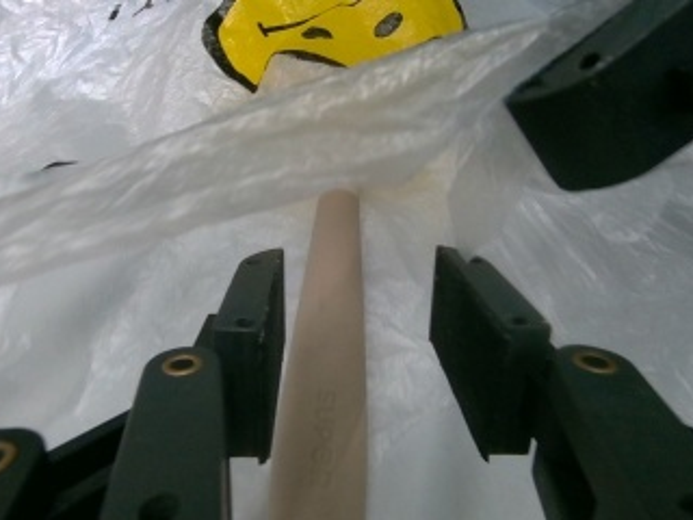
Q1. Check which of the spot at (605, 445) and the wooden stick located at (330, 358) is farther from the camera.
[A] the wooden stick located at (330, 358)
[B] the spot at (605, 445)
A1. A

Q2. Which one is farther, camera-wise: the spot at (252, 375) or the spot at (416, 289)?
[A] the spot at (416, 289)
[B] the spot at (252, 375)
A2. A

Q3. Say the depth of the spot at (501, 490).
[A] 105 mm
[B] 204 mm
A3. A

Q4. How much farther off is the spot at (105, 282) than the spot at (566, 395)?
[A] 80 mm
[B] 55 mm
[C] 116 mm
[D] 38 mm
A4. A

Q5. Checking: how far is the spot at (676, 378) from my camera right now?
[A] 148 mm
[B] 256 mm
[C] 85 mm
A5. A

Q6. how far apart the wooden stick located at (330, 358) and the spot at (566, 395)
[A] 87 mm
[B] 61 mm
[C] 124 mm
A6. B

